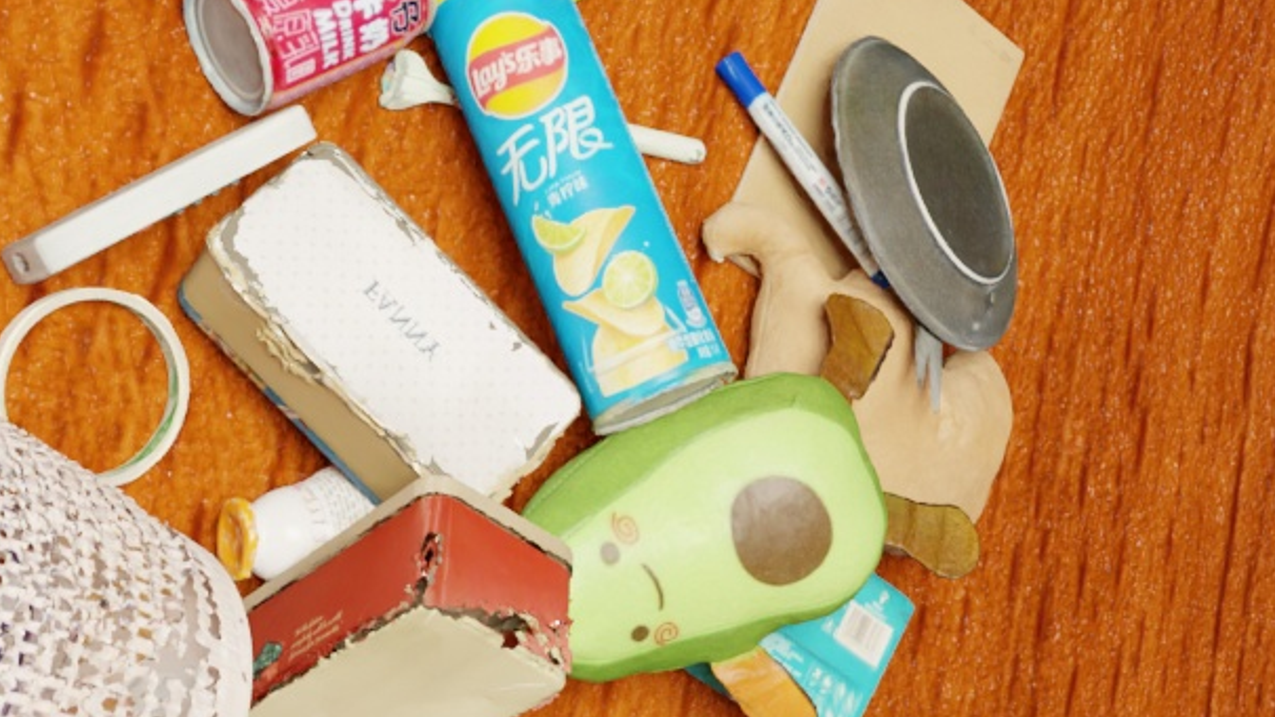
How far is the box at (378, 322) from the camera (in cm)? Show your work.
Endpoints: (231, 211), (510, 493)
Actual size: about 17.1 cm
Size in pixels = sqrt((510 - 231)^2 + (493 - 211)^2) = 397 px
Focal length: about 1930 px
Distance = focal length * actual size / size in pixels = 1930 * 17.1 / 397 = 83.1 cm
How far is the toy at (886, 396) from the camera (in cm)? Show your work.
Endpoints: (705, 221), (981, 554)
Actual size: about 22.6 cm
Size in pixels = sqrt((981 - 705)^2 + (554 - 221)^2) = 433 px
Distance = focal length * actual size / size in pixels = 1930 * 22.6 / 433 = 100.7 cm
